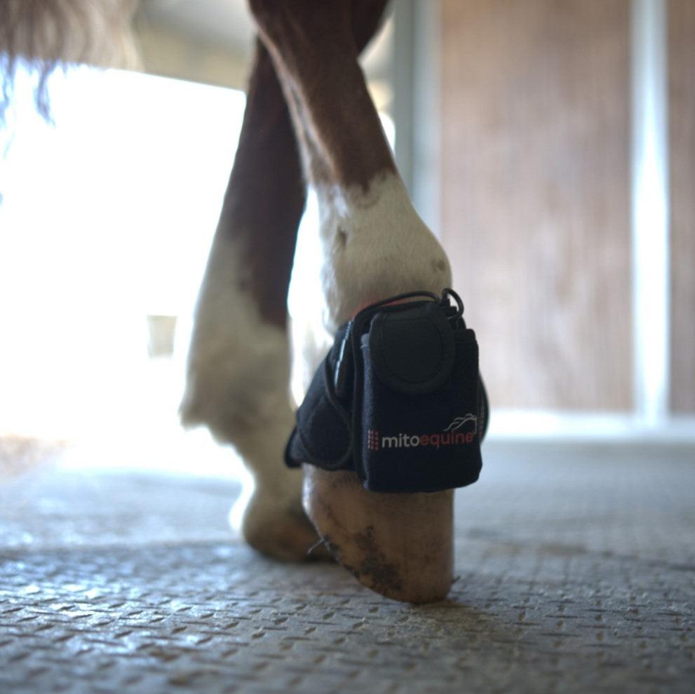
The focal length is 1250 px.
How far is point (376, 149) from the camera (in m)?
1.09
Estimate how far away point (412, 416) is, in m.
0.97
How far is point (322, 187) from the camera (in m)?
1.12
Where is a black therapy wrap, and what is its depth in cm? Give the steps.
Location: (397, 399)
Edge pixels: (349, 469), (461, 305)
Size in pixels = √((461 − 349)² + (469 − 305)²) = 199 px
True size ≈ 15.5 cm
Depth = focal length × true size ÷ size in pixels = 1250 × 15.5 ÷ 199 = 97.4 cm
